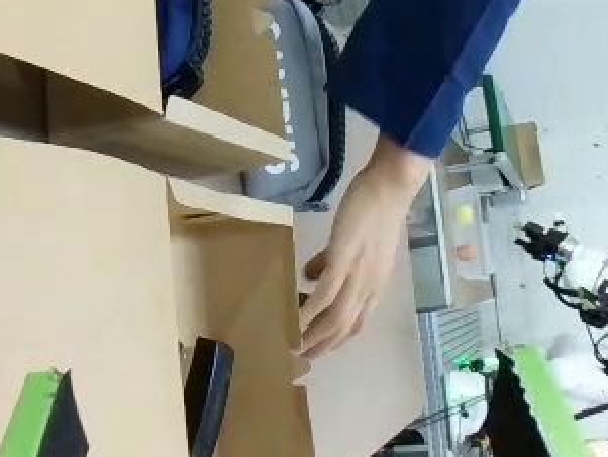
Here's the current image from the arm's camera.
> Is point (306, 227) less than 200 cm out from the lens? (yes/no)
yes
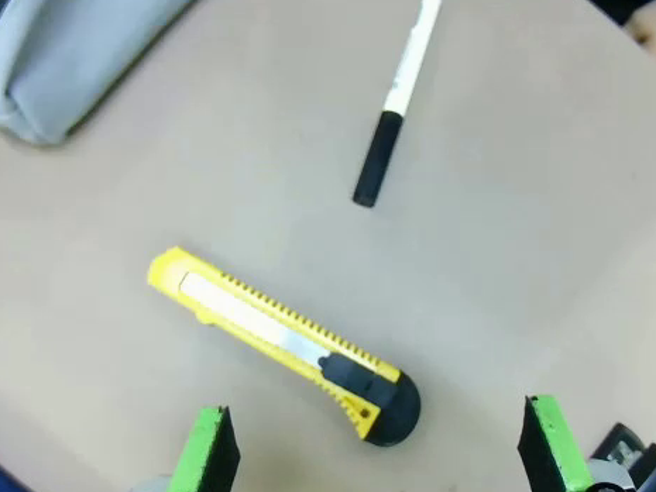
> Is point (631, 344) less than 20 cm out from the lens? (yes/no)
no
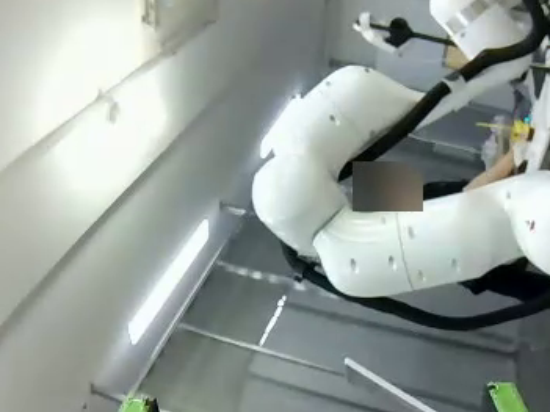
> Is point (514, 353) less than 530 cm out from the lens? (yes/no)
yes
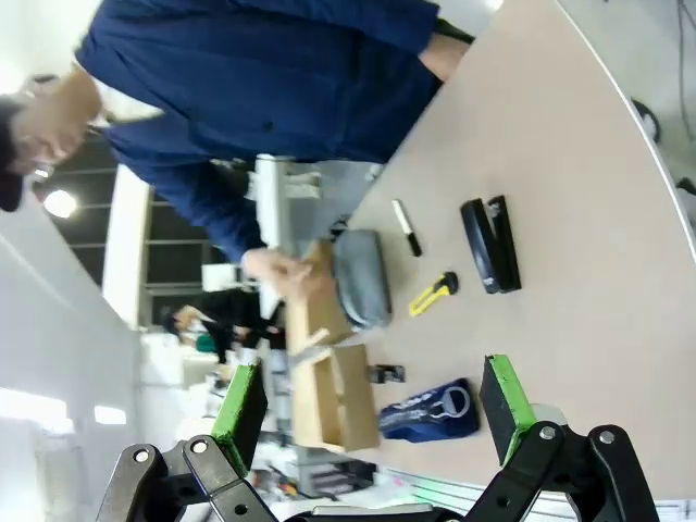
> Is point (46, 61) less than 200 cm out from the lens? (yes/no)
no
